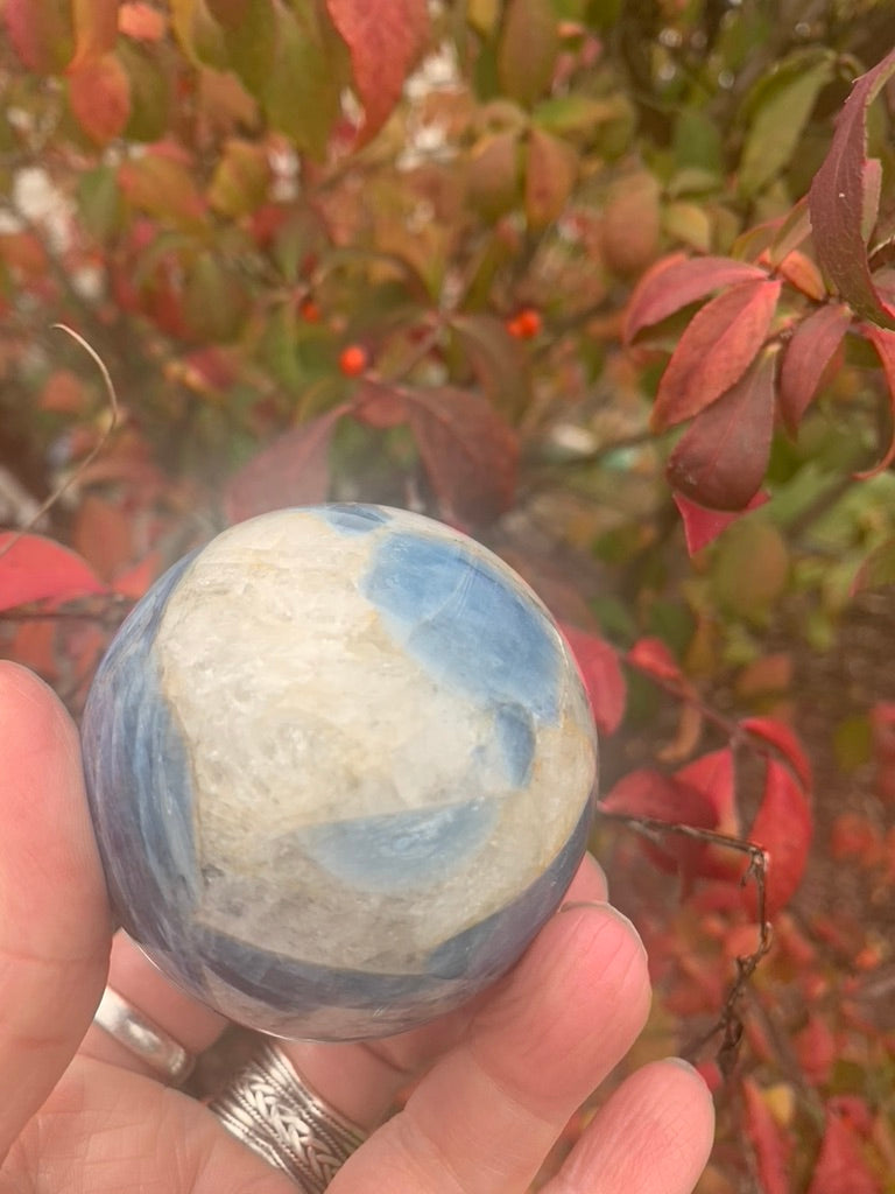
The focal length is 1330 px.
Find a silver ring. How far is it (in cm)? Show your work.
Pixel: (143, 1038)
Edges: (99, 1002), (188, 1076)
Span in pixels = sqrt((188 - 99)^2 + (1076 - 1002)^2) = 116 px
Real span ≈ 1.6 cm
Distance from the camera = focal length * real span / span in pixels = 1330 * 1.6 / 116 = 18.3 cm
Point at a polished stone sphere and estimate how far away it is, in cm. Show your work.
Pixel: (337, 770)
Edges: (297, 1036), (376, 508)
Span in pixels = sqrt((376 - 297)^2 + (1036 - 508)^2) = 534 px
Real span ≈ 5.2 cm
Distance from the camera = focal length * real span / span in pixels = 1330 * 5.2 / 534 = 13.0 cm
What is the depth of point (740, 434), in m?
0.15
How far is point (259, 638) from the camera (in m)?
0.13
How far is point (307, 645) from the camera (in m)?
0.13
